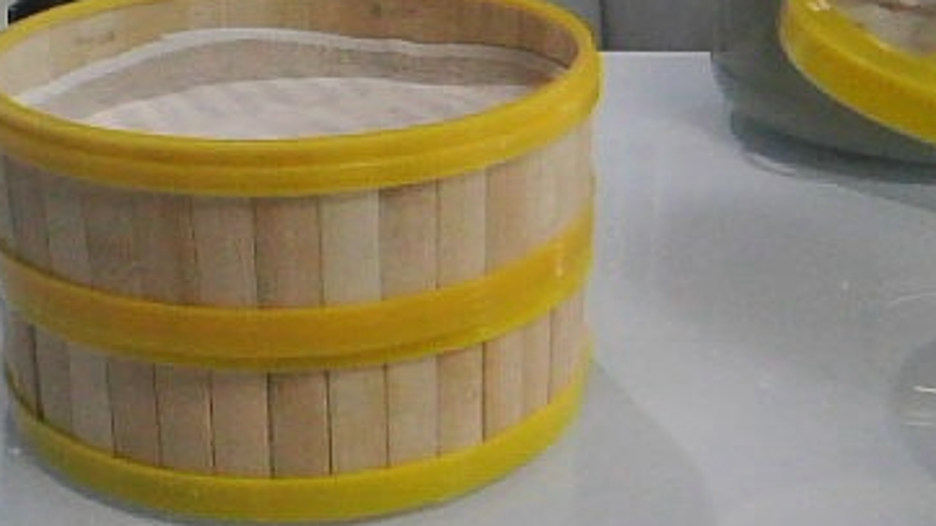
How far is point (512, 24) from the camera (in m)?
0.502
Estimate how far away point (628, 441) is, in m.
0.453
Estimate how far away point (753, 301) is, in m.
0.557
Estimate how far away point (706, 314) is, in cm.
54.6
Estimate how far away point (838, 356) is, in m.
0.511
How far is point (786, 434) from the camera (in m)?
0.459
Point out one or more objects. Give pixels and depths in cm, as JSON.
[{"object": "grey electric cooking pot", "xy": [758, 71], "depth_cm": 71.6}]
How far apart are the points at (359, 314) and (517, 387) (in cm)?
7.3
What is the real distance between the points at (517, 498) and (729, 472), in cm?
7.5
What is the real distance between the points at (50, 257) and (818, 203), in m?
0.437
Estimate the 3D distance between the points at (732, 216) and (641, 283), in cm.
10.1
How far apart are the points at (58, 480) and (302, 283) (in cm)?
12.3
